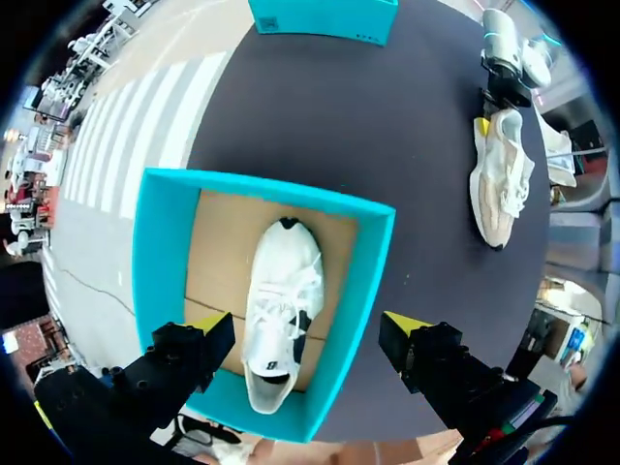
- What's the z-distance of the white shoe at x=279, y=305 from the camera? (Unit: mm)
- It's roughly 240 mm from the lens.
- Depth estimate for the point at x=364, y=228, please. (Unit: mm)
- 273 mm.
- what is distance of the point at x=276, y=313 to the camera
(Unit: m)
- 0.239 m.
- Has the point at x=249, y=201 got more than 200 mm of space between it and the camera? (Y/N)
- Y
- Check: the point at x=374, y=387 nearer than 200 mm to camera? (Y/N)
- N
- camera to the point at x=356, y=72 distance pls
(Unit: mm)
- 298 mm, roughly.
